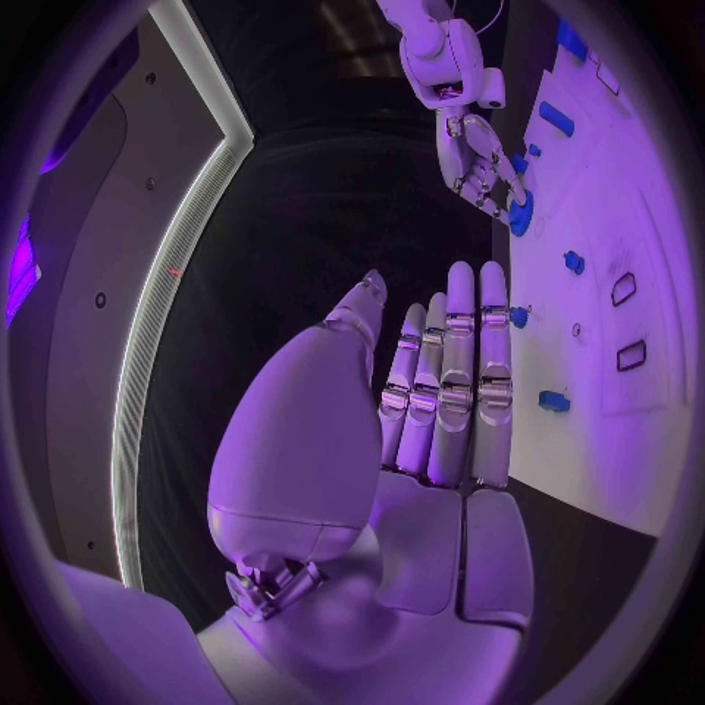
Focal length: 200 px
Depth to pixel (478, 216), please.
23.2in.

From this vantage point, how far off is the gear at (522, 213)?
8.0in.

